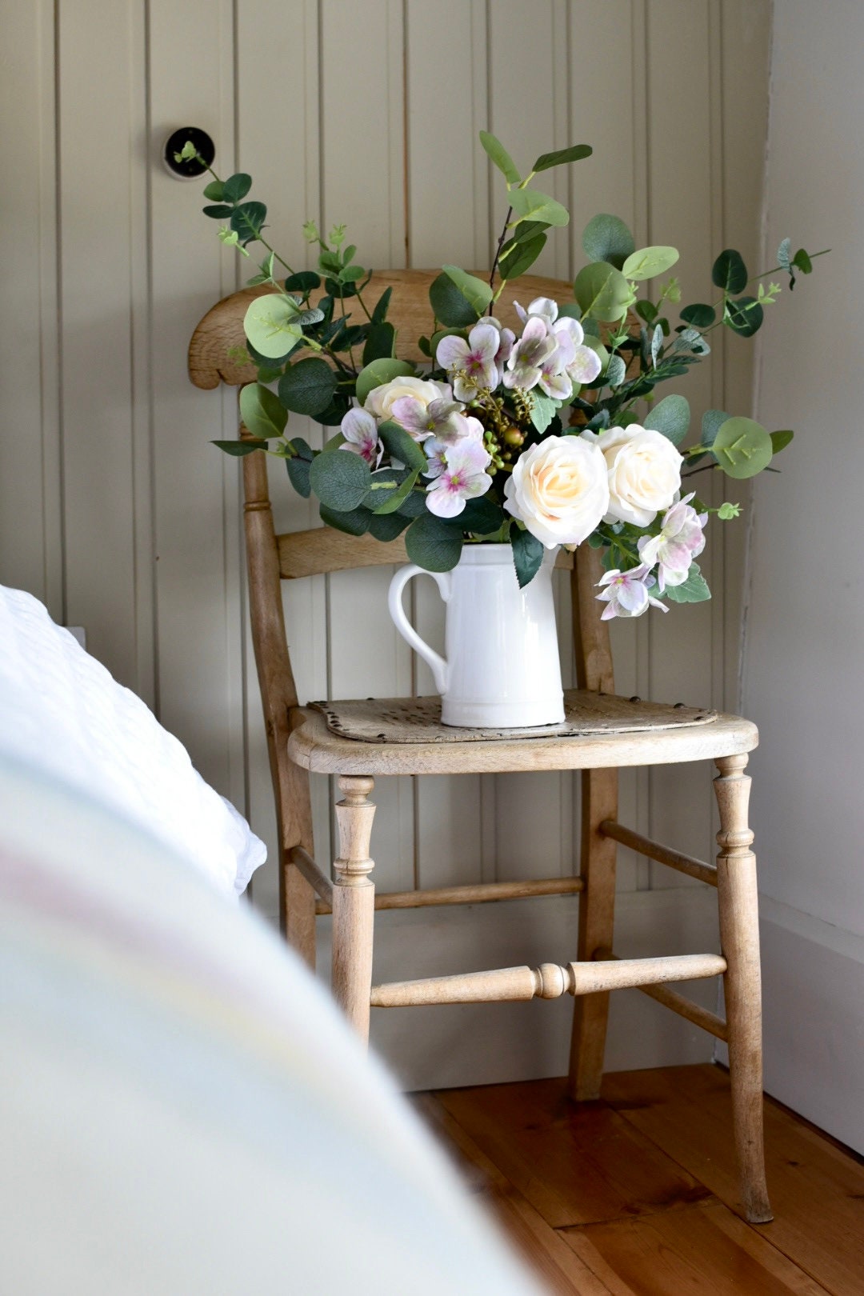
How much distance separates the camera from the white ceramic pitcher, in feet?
Approximately 4.8 ft
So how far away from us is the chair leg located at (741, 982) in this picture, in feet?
Approximately 4.9 ft
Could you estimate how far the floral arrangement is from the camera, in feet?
Approximately 4.6 ft
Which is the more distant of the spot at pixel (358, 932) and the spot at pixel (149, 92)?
The spot at pixel (149, 92)
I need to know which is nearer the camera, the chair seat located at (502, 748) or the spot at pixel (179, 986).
The spot at pixel (179, 986)
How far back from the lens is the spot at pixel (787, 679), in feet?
Approximately 5.9 ft
